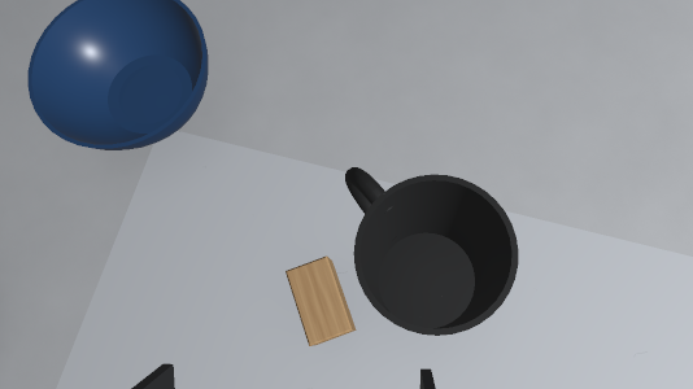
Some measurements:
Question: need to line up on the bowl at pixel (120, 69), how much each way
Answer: left by 185 mm / up by 171 mm

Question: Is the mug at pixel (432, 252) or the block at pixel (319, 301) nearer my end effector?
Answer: the block

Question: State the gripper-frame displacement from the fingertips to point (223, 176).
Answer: left by 93 mm / up by 83 mm / forward by 179 mm

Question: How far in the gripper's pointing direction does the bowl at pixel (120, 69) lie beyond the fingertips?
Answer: 210 mm

